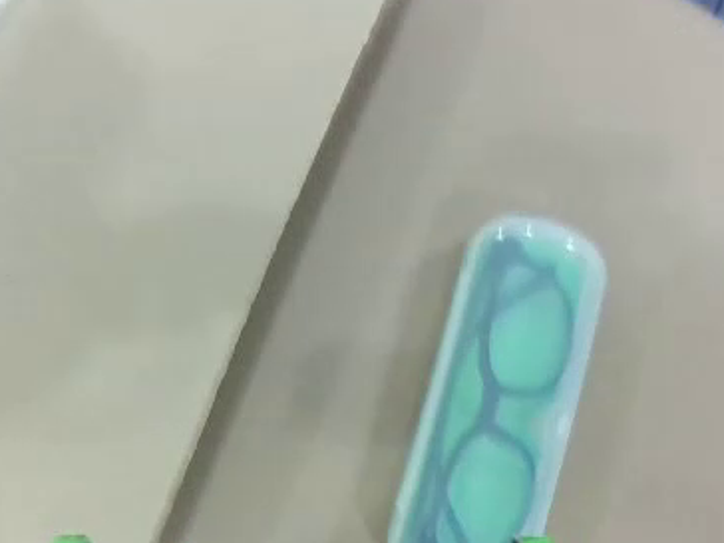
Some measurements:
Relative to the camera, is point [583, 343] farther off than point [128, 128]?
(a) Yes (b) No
a
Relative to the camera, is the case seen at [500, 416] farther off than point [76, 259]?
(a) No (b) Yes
b
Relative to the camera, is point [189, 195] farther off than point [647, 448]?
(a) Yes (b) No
b
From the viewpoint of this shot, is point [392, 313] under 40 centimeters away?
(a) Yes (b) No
a
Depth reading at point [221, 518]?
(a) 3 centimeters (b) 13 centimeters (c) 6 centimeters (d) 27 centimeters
d
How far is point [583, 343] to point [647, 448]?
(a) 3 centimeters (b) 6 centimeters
b
